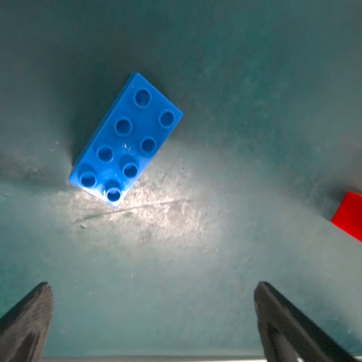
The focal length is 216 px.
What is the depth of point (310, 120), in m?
0.15
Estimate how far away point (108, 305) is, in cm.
17.7
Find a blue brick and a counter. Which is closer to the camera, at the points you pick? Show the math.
Blue brick: at (126, 137), depth ≈ 10.9 cm
Counter: at (164, 230), depth ≈ 16.1 cm
Depths: 10.9 < 16.1
Closer to the camera: blue brick
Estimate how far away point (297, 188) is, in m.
0.17
